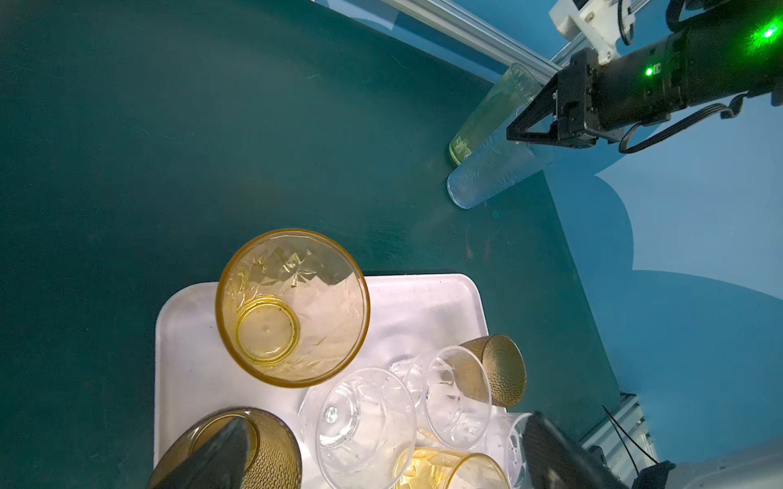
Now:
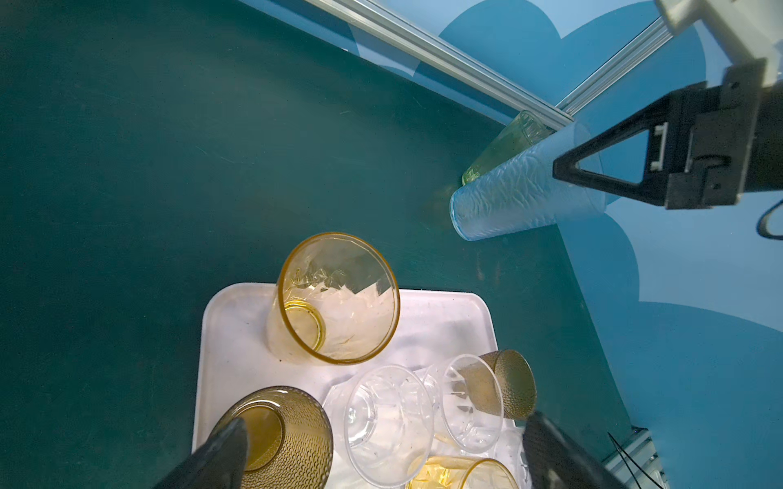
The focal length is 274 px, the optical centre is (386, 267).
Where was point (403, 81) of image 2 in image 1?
[382, 36]
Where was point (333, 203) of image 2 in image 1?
[304, 184]
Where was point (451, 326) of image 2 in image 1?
[438, 310]
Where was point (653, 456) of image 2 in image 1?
[640, 420]
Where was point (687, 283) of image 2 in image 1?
[682, 250]
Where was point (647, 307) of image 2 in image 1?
[642, 275]
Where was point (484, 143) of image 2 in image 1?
[473, 106]
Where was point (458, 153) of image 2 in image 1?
[444, 120]
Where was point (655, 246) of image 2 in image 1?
[651, 212]
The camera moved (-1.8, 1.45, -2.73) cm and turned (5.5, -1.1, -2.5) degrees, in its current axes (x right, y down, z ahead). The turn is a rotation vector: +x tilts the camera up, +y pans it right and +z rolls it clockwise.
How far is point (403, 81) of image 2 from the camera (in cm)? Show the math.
In image 1: (382, 36)
Lens distortion: small, but non-square pixels can throw off triangulation
Estimated depth ~ 53.6 cm
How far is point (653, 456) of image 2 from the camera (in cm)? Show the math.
In image 1: (640, 420)
Lens distortion: small, but non-square pixels can throw off triangulation
Estimated depth ~ 56.5 cm
